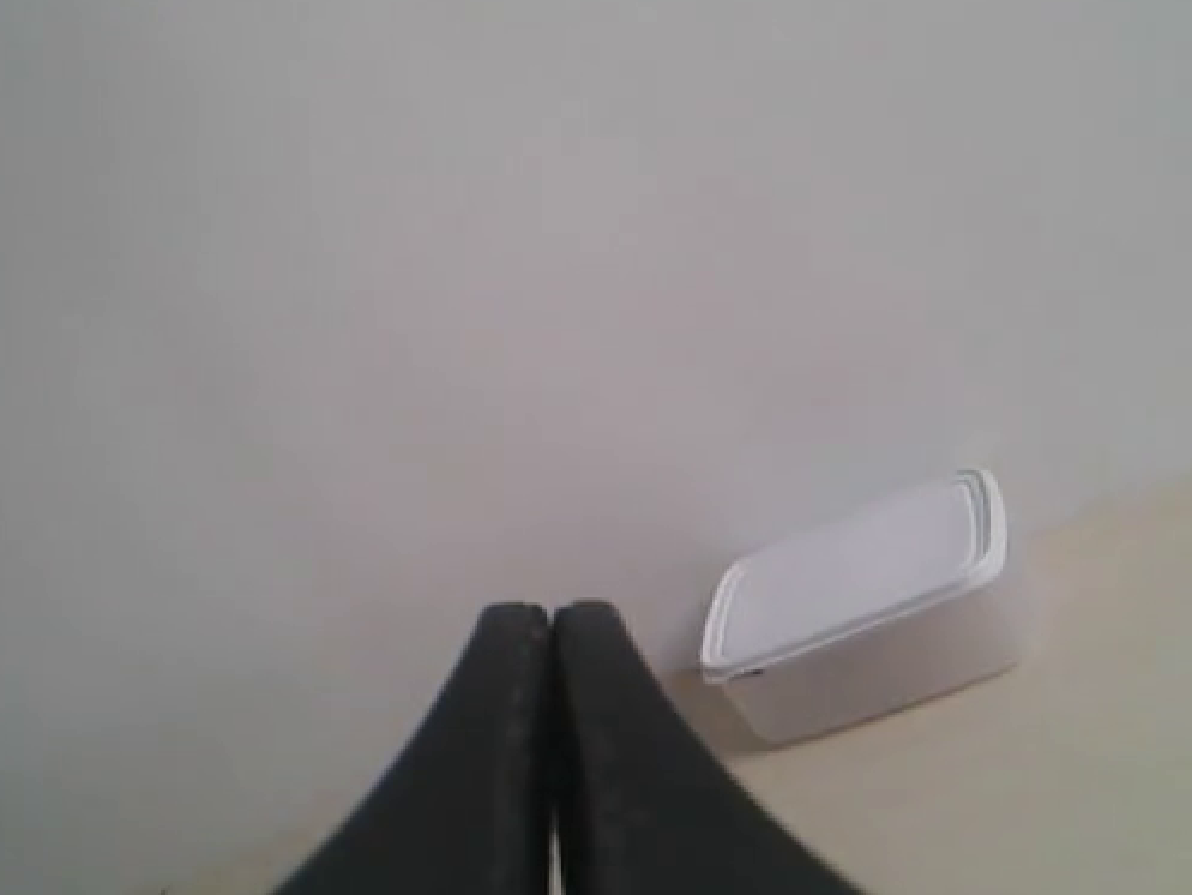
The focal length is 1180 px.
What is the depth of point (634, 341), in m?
0.740
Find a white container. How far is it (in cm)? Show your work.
Pixel: (886, 608)
Endpoints: (704, 668), (1005, 563)
Size in the image = √((1005 − 704)² + (668 − 563)²) = 319 px
True size ≈ 17.9 cm
Distance = focal length × true size ÷ size in the image = 1180 × 17.9 ÷ 319 = 66.2 cm
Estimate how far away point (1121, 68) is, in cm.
61.3
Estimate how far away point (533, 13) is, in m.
0.672
